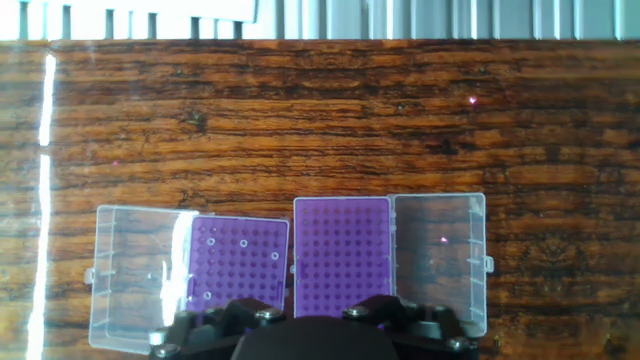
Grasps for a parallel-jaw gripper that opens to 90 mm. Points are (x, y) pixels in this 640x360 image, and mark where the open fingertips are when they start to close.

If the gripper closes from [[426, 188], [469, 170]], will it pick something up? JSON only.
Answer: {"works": false, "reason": "misses"}

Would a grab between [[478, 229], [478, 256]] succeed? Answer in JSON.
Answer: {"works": false, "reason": "too_narrow"}

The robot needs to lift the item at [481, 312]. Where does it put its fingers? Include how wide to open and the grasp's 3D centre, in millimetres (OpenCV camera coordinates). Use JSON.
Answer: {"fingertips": [[463, 264], [497, 266]], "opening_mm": 31, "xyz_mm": [146, 83, 420]}

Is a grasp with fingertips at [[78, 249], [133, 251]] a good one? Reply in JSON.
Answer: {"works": true}

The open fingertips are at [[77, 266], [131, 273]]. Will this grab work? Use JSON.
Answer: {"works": true}

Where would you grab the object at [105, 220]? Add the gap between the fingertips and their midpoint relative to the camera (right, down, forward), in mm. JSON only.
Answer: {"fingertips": [[88, 256], [122, 259]], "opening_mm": 30, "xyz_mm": [-201, 76, 419]}

